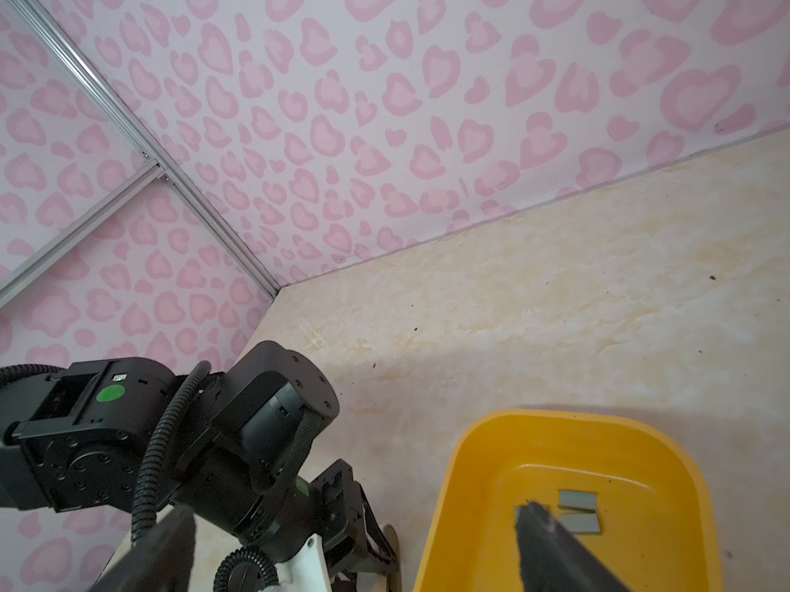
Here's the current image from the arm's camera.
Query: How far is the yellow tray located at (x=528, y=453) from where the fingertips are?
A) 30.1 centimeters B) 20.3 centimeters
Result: A) 30.1 centimeters
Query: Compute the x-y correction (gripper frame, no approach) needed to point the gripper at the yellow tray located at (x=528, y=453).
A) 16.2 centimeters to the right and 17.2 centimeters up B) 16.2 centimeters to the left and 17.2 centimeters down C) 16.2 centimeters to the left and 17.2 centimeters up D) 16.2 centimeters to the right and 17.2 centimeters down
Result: D) 16.2 centimeters to the right and 17.2 centimeters down
